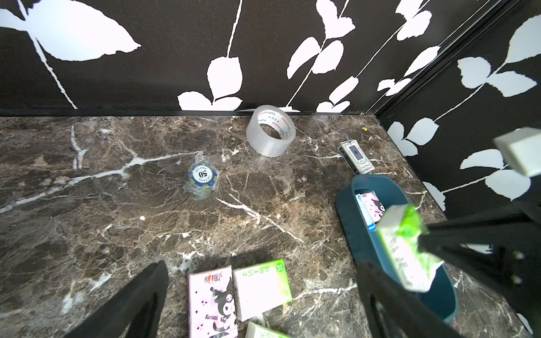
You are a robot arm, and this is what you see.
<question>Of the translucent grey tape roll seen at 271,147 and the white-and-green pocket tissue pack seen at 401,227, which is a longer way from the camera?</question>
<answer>translucent grey tape roll</answer>
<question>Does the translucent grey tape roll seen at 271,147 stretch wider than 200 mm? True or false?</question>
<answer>False</answer>
